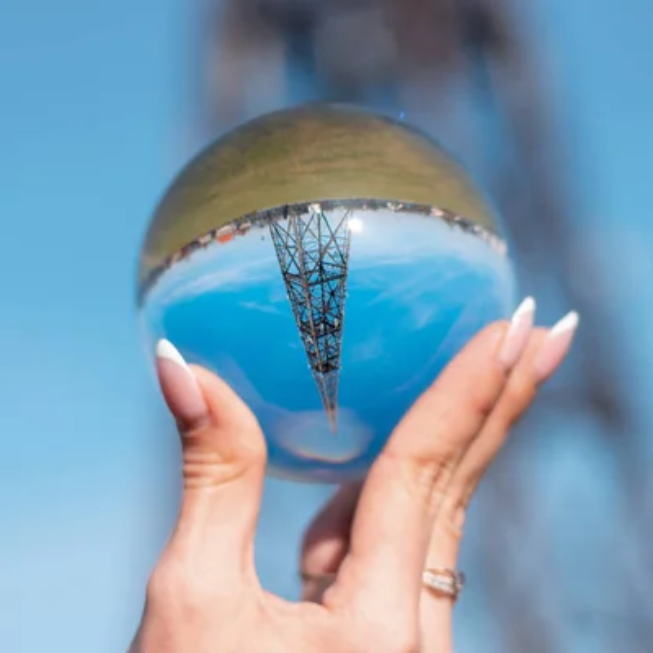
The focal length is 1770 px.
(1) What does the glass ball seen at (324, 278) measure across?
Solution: That'd be about 7.9 cm.
